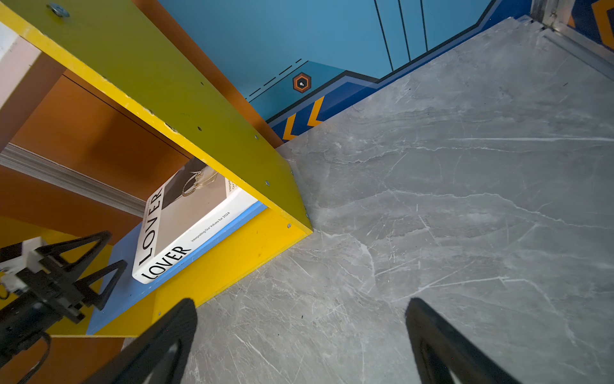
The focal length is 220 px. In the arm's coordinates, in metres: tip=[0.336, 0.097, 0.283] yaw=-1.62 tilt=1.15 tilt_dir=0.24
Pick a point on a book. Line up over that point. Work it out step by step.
Book: at (197, 203)
Going straight down, the gripper lands at: (408, 331)
Error right in the picture ≈ -0.244 m
Error up in the picture ≈ 0.166 m
Picture right, in the arm's axes = (cos(yaw), sin(yaw)) = (cos(-1.62), sin(-1.62)) = (-0.049, -0.999)
Picture up, in the arm's axes = (-sin(yaw), cos(yaw)) = (0.999, -0.049)
Move = error right * picture right + error up * picture up = -0.244 * (-0.049, -0.999) + 0.166 * (0.999, -0.049) = (0.178, 0.236) m
New position = tip + move = (0.336, 0.097) + (0.178, 0.236) = (0.514, 0.333) m
Length of the move = sqrt(0.178^2 + 0.236^2) = 0.296 m
Already lined up (within 0.02 m)? 0.296 >= 0.02, so no
